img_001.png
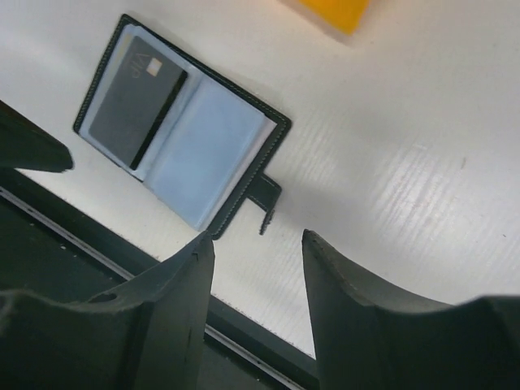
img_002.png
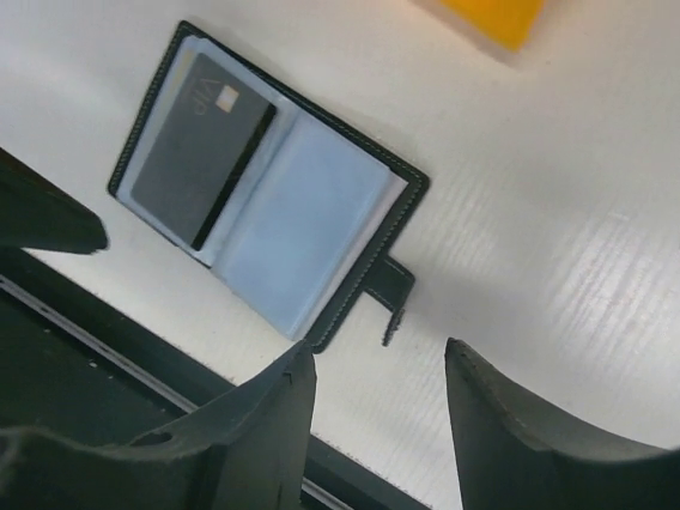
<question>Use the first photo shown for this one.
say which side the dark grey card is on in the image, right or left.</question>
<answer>left</answer>
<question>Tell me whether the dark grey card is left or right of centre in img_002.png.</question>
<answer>left</answer>
